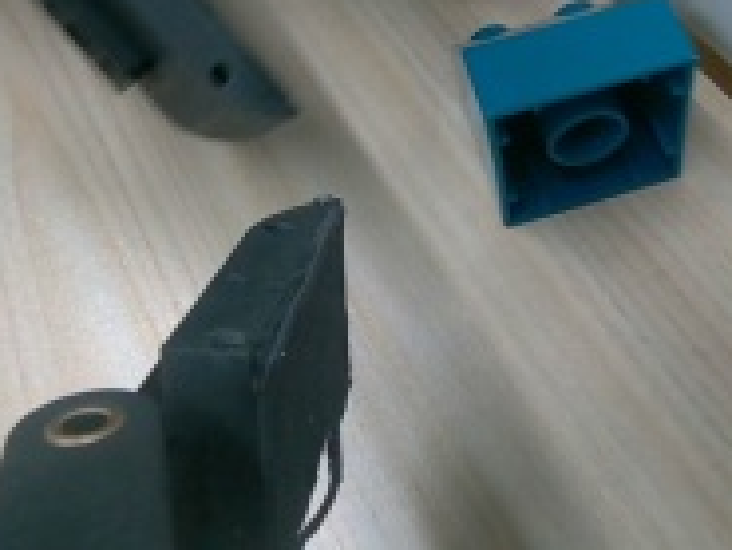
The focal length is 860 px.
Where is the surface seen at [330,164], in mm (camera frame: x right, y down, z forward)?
(-6, -21, 159)

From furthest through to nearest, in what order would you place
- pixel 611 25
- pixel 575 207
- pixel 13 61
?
pixel 13 61 > pixel 575 207 > pixel 611 25

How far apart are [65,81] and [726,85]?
13.2 cm

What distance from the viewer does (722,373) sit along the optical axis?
12.6cm

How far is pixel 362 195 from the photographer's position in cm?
15.5

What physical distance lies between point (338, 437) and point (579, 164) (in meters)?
0.06

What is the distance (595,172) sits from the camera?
0.472 ft

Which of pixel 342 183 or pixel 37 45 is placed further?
pixel 37 45

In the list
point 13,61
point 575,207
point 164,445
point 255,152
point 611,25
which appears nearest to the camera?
point 164,445

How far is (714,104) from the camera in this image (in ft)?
0.48

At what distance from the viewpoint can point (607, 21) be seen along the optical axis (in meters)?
0.12

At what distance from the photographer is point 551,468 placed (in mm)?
126

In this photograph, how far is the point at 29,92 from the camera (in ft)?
0.60

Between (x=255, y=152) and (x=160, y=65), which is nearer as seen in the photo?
(x=160, y=65)

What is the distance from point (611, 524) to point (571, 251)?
0.04 meters

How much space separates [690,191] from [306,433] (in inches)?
3.47

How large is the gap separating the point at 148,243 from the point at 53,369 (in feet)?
0.09

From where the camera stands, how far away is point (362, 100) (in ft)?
0.54

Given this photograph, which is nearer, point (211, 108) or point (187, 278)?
point (211, 108)

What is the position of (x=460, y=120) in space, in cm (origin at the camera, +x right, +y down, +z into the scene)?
(1.8, -2.9, 15.8)

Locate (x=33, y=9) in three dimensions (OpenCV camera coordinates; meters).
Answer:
(-0.072, -0.059, 0.196)

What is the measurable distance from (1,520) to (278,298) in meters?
0.03

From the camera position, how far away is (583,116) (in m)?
0.13
